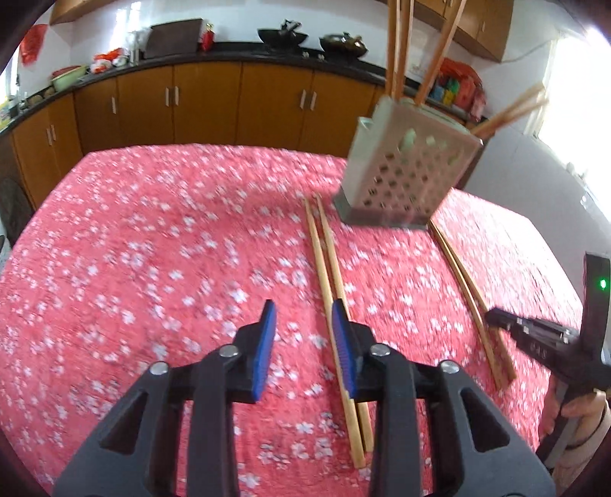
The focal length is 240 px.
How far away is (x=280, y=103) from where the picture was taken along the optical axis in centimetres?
111.2

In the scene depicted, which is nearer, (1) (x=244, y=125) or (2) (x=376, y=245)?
(2) (x=376, y=245)

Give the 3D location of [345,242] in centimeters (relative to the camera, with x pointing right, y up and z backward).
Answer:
(4.2, 0.7, -23.8)

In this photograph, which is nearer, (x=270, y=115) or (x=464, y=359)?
(x=464, y=359)

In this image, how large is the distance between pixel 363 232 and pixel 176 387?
0.233 meters

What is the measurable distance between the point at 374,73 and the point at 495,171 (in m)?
1.273

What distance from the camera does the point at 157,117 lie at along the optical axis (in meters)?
0.993

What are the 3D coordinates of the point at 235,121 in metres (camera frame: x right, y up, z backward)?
(-0.392, 0.727, -1.146)

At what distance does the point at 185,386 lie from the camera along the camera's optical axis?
0.062 meters

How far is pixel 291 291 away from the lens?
18.6 centimetres

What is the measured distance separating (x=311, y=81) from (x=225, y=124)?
0.541m

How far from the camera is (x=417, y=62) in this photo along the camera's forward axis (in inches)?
53.28

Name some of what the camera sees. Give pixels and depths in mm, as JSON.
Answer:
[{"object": "dark countertop", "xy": [236, 57], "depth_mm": 865}]

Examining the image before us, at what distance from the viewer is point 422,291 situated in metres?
0.212

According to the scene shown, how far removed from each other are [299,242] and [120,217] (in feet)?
0.657

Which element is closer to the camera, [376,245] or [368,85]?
[376,245]

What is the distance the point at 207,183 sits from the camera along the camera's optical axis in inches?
10.29

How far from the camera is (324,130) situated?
1.278 meters
